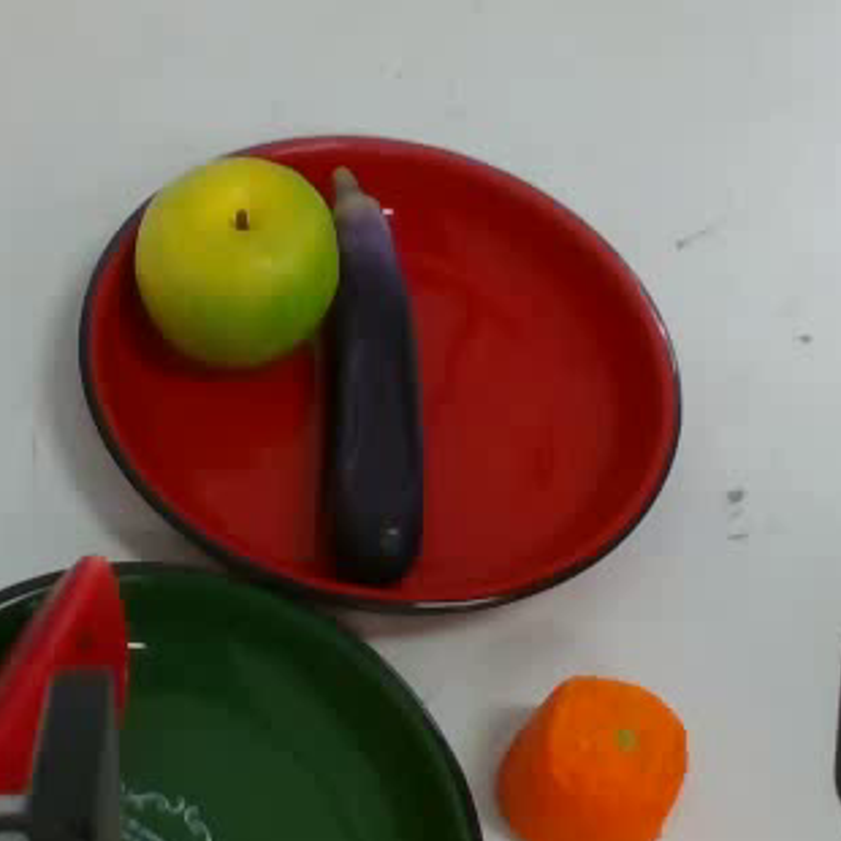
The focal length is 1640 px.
Query: What gripper opening do I need for the apple? A rough figure will do.
Result: 8 cm or so.
Query: Estimate the eggplant's real width, not how big it looks in the image. A rough figure will do.
Result: Looks like 3 cm.
Query: What's the depth to the eggplant? A rough figure will do.
Result: 64 cm from the camera.
